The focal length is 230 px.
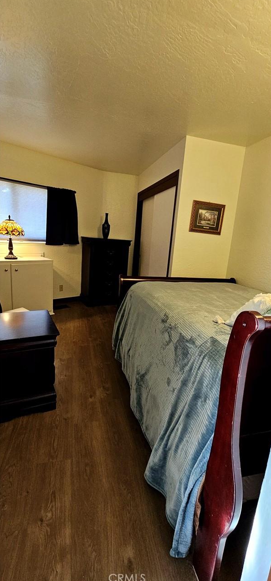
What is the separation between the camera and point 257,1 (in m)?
1.03

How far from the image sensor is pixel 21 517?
937 millimetres

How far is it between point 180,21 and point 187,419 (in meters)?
1.87

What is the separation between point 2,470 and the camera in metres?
1.11

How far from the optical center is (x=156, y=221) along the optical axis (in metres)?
3.34

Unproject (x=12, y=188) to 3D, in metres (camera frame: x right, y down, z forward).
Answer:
(-1.69, -1.39, 3.13)

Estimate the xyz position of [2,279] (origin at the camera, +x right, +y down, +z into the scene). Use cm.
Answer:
(-159, -13, 274)

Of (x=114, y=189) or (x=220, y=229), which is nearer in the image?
(x=220, y=229)

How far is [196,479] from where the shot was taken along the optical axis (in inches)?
30.1

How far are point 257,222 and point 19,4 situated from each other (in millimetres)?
2312

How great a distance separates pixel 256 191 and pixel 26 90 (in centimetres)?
227

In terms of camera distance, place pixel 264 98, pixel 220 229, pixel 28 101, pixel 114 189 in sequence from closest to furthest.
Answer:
pixel 264 98, pixel 28 101, pixel 220 229, pixel 114 189

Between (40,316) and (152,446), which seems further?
(40,316)

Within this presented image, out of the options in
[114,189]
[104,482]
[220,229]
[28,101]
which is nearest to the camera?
[104,482]

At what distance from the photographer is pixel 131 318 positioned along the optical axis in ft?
5.80

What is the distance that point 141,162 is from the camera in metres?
3.33

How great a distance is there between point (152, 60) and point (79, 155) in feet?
6.77

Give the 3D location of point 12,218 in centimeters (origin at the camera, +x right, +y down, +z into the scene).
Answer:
(-170, -100, 318)

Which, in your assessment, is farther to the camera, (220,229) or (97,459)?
(220,229)

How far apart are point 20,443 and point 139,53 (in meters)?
2.35

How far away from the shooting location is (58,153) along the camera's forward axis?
3181 mm

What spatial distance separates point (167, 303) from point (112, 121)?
190 centimetres

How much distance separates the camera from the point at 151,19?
1146 mm
